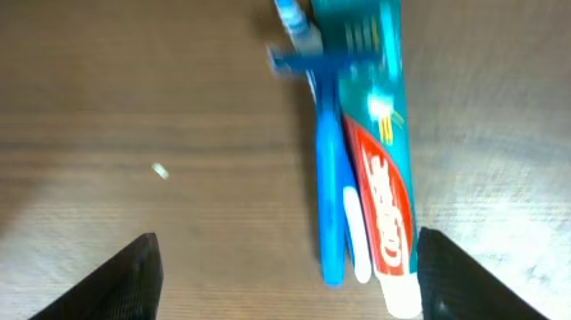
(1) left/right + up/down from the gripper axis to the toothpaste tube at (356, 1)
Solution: right 3.0cm / up 4.0cm
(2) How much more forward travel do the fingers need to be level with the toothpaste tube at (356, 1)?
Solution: 9.3cm
